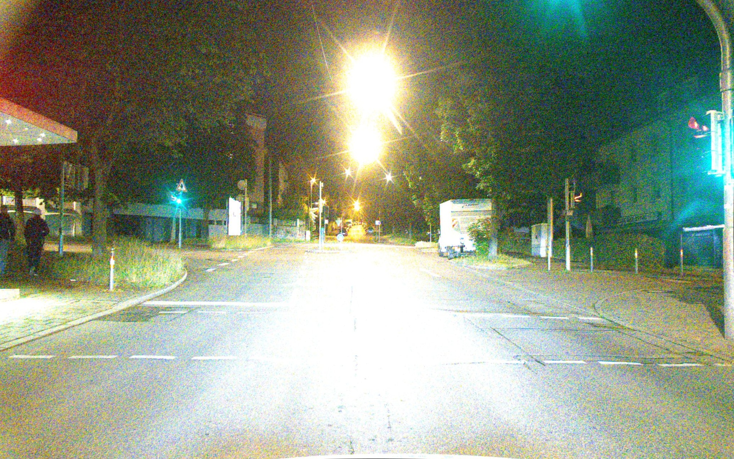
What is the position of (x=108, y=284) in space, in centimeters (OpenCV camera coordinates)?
(-643, 136, 1499)

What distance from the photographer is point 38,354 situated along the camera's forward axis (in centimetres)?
760

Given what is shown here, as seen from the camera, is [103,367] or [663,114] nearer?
[103,367]

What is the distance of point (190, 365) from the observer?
6976 millimetres

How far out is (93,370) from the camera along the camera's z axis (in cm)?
676

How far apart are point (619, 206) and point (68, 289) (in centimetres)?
3877

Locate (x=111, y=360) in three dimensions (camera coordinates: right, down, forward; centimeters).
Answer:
(-305, 149, 720)

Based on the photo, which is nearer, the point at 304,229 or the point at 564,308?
the point at 564,308

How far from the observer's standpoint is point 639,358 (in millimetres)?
7672

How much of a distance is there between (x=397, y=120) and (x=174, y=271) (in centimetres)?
3083

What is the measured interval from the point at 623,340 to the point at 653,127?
3424cm

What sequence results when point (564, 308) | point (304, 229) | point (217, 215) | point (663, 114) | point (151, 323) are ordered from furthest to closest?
1. point (304, 229)
2. point (217, 215)
3. point (663, 114)
4. point (564, 308)
5. point (151, 323)

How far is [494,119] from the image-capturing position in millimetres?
25600

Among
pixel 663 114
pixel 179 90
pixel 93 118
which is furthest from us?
pixel 663 114

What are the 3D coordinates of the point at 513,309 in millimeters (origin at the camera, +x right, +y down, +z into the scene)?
(2816, 1606, 12402)

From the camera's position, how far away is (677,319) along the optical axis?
10.8m

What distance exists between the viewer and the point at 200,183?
4746 cm

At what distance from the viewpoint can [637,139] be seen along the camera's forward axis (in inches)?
1632

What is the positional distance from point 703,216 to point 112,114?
29478mm

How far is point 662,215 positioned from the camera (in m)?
38.0

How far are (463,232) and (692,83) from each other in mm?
16869

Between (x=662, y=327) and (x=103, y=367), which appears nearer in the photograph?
(x=103, y=367)

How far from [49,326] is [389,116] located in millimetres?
37781
